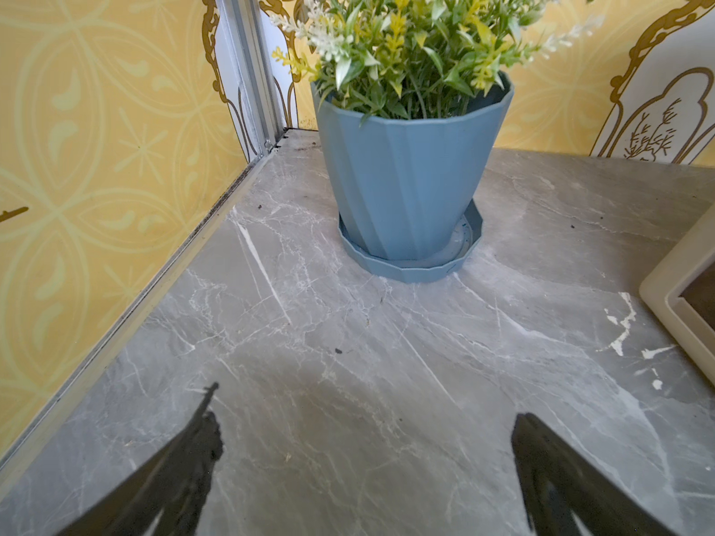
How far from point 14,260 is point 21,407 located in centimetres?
10.1

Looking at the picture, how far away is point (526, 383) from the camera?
0.638ft

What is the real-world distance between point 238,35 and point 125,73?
16.7 centimetres

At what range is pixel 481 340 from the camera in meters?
0.215

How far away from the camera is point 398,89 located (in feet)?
0.497

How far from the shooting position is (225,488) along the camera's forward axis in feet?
0.540

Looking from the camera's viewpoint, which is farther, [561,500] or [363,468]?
[363,468]

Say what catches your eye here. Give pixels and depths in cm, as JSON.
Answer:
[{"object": "plant", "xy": [413, 162], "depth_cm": 17.3}]

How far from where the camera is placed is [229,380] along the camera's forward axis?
0.202m

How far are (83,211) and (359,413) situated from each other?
263 millimetres

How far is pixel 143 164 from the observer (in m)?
0.289

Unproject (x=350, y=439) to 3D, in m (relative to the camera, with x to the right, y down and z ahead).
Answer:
(-0.004, 0.093, 0.177)

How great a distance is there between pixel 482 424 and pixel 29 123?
34.7 cm

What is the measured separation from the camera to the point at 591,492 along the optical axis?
0.065m

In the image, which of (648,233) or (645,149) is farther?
(645,149)

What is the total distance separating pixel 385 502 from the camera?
158 mm

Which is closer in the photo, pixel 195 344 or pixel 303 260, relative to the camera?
pixel 195 344

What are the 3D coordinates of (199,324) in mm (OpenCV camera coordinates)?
(-120, 40, 230)
